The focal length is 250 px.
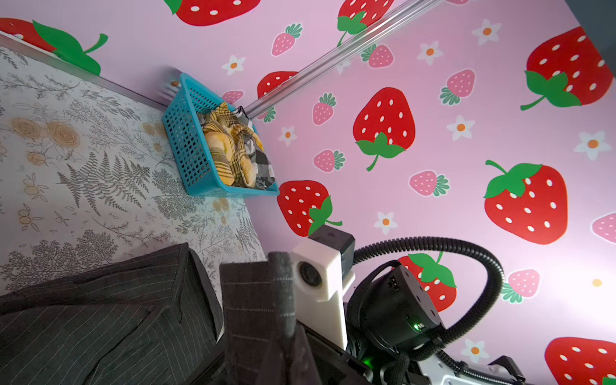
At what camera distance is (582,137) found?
2.100ft

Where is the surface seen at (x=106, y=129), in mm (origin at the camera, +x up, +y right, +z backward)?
(101, -346, -397)

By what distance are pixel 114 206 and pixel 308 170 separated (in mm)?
528

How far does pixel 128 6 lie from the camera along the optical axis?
374 millimetres

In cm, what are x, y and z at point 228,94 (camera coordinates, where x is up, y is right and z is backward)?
(26.2, -23.2, -69.6)

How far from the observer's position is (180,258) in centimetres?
40.0

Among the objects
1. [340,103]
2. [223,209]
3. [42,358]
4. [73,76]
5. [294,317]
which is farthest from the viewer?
[340,103]

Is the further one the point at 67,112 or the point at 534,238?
the point at 534,238

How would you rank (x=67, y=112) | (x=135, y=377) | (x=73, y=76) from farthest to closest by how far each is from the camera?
(x=73, y=76) → (x=67, y=112) → (x=135, y=377)

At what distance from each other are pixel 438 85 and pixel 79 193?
2.698 feet

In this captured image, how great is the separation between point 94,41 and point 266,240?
0.616 meters

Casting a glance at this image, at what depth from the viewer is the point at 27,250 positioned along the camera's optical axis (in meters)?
0.245

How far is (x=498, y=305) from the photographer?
675 mm

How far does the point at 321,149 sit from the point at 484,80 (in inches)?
17.72

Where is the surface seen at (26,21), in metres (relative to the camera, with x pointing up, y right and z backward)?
(0.228, -0.399, -0.322)

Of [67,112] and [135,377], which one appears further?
[67,112]

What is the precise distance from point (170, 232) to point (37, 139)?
8.72 inches

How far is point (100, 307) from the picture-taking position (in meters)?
0.275

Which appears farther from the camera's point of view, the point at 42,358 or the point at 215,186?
the point at 215,186

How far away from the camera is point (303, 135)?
2.602ft

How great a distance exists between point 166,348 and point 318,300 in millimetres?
320

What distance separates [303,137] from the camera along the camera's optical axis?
31.18 inches

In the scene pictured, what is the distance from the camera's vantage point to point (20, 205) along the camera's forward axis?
0.253m
